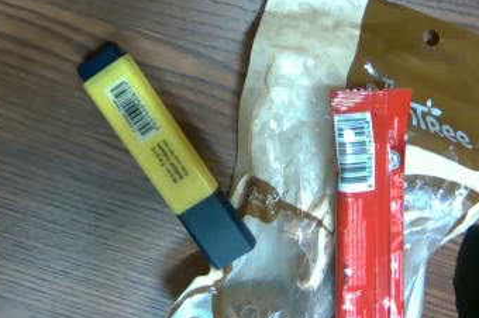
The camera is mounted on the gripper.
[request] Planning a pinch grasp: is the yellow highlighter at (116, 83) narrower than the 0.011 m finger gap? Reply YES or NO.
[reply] NO
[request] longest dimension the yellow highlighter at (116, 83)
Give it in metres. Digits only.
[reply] 0.116
